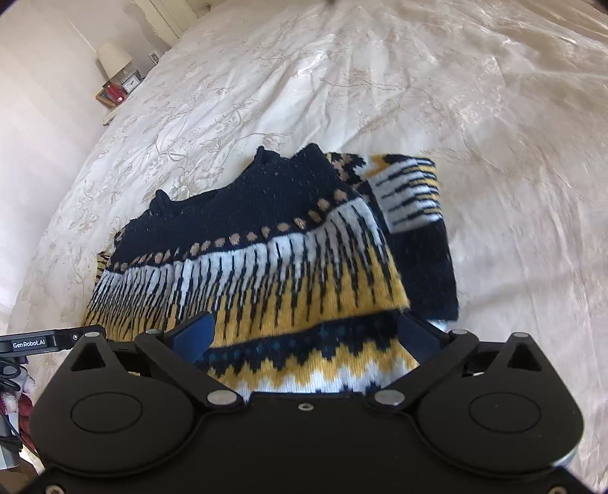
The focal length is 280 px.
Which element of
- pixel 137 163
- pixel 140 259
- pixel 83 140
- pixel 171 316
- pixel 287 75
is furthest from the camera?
pixel 83 140

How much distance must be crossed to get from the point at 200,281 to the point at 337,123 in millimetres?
217

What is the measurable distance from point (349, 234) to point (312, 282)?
0.043 m

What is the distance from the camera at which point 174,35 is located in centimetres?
120.6

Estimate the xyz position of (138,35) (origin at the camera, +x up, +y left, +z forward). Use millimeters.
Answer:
(1411, 1108, 1208)

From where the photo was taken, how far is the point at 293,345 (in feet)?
0.573

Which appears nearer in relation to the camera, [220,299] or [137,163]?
[220,299]

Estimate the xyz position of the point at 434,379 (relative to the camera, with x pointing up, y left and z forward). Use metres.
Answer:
(-0.033, -0.032, 0.061)

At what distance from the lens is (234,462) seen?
3.8cm

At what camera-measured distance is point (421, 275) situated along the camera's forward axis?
0.555ft

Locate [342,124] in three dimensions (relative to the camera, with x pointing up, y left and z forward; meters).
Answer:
(0.135, -0.039, 0.285)

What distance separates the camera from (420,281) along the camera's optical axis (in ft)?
0.551

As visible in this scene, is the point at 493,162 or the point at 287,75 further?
the point at 287,75

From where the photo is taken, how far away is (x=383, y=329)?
15.7 cm

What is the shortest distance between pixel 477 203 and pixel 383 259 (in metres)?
0.090

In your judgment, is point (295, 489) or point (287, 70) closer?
point (295, 489)

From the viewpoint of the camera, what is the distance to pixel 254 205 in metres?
0.265

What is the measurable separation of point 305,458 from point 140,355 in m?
0.064

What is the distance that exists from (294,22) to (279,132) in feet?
1.776

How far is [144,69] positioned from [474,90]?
2.055 metres

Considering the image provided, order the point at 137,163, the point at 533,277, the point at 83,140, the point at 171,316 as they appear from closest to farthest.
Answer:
the point at 533,277
the point at 171,316
the point at 137,163
the point at 83,140

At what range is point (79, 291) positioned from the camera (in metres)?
0.359

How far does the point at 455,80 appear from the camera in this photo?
25.6cm
